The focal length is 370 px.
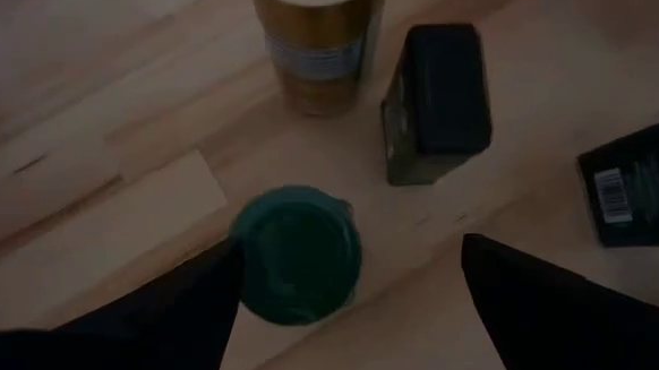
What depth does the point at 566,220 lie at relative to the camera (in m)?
0.225

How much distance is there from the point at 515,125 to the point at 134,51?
0.260 metres

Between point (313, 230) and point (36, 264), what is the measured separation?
212 millimetres

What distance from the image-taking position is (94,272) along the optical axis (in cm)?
22.4

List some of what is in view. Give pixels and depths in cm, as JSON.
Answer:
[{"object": "green-lidded jar", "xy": [296, 254], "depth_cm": 11.8}]

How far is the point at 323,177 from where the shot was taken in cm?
23.2

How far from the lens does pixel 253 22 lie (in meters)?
0.251

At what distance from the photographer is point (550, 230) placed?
8.81 inches

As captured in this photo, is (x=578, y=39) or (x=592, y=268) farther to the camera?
(x=578, y=39)

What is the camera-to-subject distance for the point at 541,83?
9.45 inches

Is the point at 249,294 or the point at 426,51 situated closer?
the point at 249,294

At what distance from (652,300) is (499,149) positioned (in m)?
0.122

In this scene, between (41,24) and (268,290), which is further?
(41,24)

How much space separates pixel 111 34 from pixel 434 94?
230mm

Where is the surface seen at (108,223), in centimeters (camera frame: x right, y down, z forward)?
(-14.1, 2.5, 22.9)

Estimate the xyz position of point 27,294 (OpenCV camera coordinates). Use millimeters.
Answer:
(-189, 69, 223)

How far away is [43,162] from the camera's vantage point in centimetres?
23.7

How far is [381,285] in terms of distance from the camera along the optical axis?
0.721 feet
